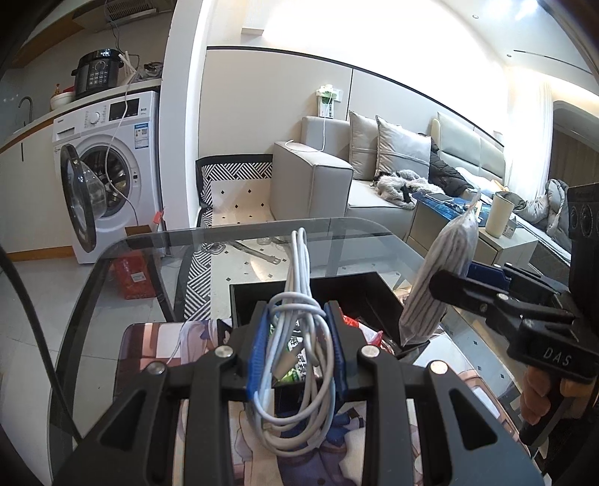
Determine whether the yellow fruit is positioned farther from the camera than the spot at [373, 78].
Not in this picture

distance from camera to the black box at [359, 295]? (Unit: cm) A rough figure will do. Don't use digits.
Twenty-eight centimetres

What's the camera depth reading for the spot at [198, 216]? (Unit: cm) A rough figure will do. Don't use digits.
One hundred forty centimetres

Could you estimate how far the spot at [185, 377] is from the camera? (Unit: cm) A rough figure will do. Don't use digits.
Seven centimetres

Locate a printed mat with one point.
[168, 347]

